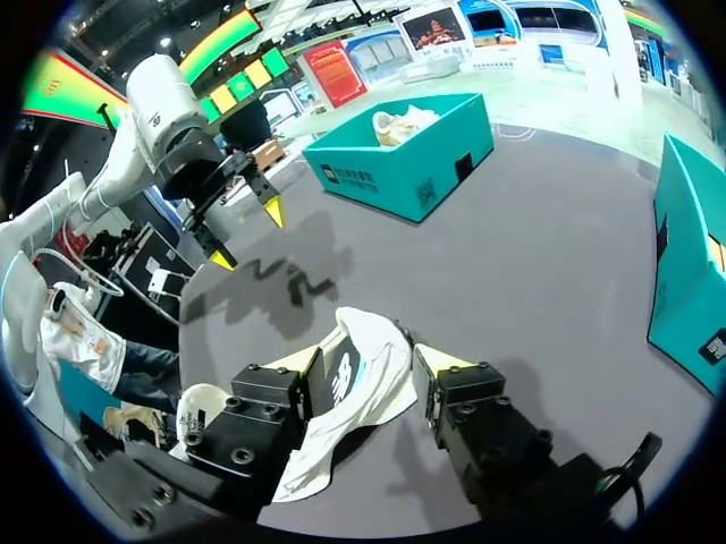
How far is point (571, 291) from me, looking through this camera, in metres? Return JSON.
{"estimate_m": 0.209}
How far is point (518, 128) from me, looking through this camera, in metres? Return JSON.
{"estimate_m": 0.478}
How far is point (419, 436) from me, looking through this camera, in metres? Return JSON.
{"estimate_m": 0.192}
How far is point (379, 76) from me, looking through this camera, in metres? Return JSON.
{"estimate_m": 5.751}
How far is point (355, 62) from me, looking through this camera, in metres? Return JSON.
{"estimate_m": 5.429}
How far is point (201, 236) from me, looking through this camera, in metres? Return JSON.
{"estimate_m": 0.264}
